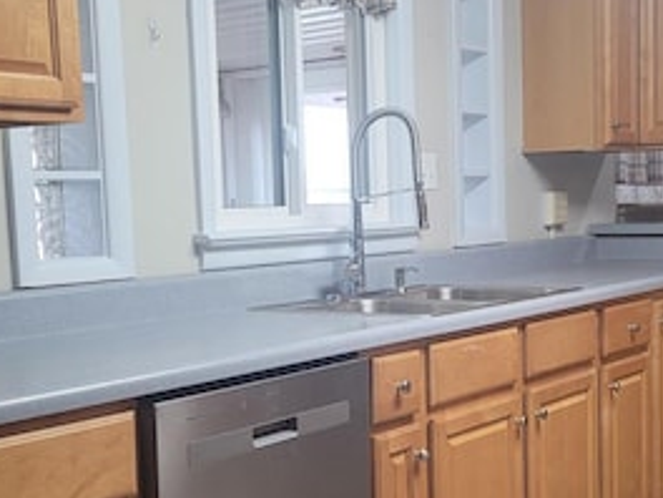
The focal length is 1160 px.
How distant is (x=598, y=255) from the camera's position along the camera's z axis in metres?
4.45

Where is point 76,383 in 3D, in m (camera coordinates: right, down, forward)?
(-0.38, 0.20, 1.76)

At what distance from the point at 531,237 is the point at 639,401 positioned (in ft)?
3.15

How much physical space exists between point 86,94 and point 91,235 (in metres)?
0.31

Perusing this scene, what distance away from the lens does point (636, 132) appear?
164 inches

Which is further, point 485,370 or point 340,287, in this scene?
point 340,287

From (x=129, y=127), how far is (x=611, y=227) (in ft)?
7.62

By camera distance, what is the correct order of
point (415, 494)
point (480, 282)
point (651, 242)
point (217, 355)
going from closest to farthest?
point (217, 355)
point (415, 494)
point (480, 282)
point (651, 242)

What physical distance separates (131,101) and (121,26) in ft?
0.55

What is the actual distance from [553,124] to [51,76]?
2396 millimetres

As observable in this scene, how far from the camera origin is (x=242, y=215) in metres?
3.05

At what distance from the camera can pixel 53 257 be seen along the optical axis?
2.57 metres

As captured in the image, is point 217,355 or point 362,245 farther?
point 362,245

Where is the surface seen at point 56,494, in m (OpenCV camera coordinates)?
(-0.40, 0.36, 1.71)

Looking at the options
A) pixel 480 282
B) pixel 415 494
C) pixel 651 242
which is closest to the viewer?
pixel 415 494

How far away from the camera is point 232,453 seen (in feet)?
6.49

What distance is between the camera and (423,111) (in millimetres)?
3696

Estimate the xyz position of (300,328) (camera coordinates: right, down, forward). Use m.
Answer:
(-0.06, 0.17, 2.41)

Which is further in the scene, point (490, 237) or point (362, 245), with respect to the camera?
point (490, 237)

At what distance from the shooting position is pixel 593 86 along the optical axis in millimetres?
4017

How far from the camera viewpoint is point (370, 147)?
354 cm

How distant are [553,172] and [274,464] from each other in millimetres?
2534

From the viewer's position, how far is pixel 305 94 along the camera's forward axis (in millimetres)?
3315
